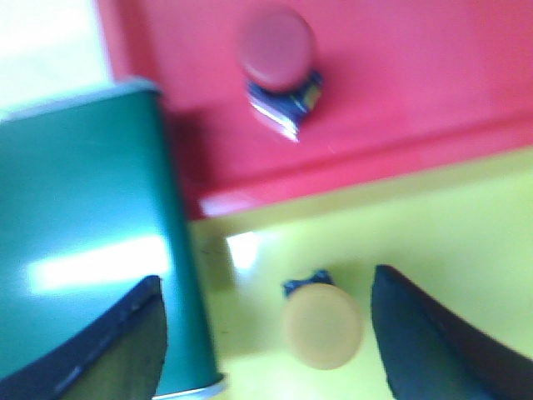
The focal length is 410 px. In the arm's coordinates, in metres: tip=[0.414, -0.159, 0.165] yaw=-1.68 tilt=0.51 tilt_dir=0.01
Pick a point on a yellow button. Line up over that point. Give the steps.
Yellow button: at (322, 322)
Where the gripper would land: (288, 274)
Offset right in the picture ≈ 0.017 m
Offset up in the picture ≈ -0.018 m
Picture right, in the arm's axes = (cos(yaw), sin(yaw)) = (cos(-1.68), sin(-1.68)) = (-0.109, -0.994)
Picture up, in the arm's axes = (-sin(yaw), cos(yaw)) = (0.994, -0.109)
Move = offset right · picture right + offset up · picture up = 0.017 · (-0.109, -0.994) + (-0.018) · (0.994, -0.109) = (-0.020, -0.015) m
Target = tip + move = (0.414, -0.159) + (-0.020, -0.015) = (0.394, -0.174) m
Distance to move = √((-0.020)² + (-0.015)²) = 0.025 m
Already lined up (within 0.02 m)? 0.025 ≥ 0.02, so no
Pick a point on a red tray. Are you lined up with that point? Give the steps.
Red tray: at (428, 87)
Where the gripper would land: (288, 274)
Offset right in the picture ≈ 0.094 m
Offset up in the picture ≈ 0.118 m
Picture right, in the arm's axes = (cos(yaw), sin(yaw)) = (cos(-1.68), sin(-1.68)) = (-0.109, -0.994)
Picture up, in the arm's axes = (-sin(yaw), cos(yaw)) = (0.994, -0.109)
Move = offset right · picture right + offset up · picture up = 0.094 · (-0.109, -0.994) + 0.118 · (0.994, -0.109) = (0.107, -0.106) m
Target = tip + move = (0.414, -0.159) + (0.107, -0.106) = (0.521, -0.265) m
Distance to move = √(0.107² + (-0.106)²) = 0.151 m
Lined up (within 0.02 m)? 0.151 ≥ 0.02, so no
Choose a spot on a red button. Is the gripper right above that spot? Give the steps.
Red button: at (276, 53)
Where the gripper would land: (288, 274)
Offset right in the picture ≈ -0.001 m
Offset up in the picture ≈ 0.107 m
Picture right, in the arm's axes = (cos(yaw), sin(yaw)) = (cos(-1.68), sin(-1.68)) = (-0.109, -0.994)
Picture up, in the arm's axes = (-sin(yaw), cos(yaw)) = (0.994, -0.109)
Move = offset right · picture right + offset up · picture up = -0.001 · (-0.109, -0.994) + 0.107 · (0.994, -0.109) = (0.106, -0.011) m
Target = tip + move = (0.414, -0.159) + (0.106, -0.011) = (0.520, -0.170) m
Distance to move = √(0.106² + (-0.011)²) = 0.107 m
Lined up (within 0.02 m)? 0.107 ≥ 0.02, so no
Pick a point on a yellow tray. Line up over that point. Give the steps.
Yellow tray: at (452, 227)
Where the gripper would land: (288, 274)
Offset right in the picture ≈ 0.105 m
Offset up in the picture ≈ 0.028 m
Picture right, in the arm's axes = (cos(yaw), sin(yaw)) = (cos(-1.68), sin(-1.68)) = (-0.109, -0.994)
Picture up, in the arm's axes = (-sin(yaw), cos(yaw)) = (0.994, -0.109)
Move = offset right · picture right + offset up · picture up = 0.105 · (-0.109, -0.994) + 0.028 · (0.994, -0.109) = (0.016, -0.107) m
Target = tip + move = (0.414, -0.159) + (0.016, -0.107) = (0.430, -0.266) m
Distance to move = √(0.016² + (-0.107)²) = 0.108 m
Already lined up (within 0.02 m)? 0.108 ≥ 0.02, so no
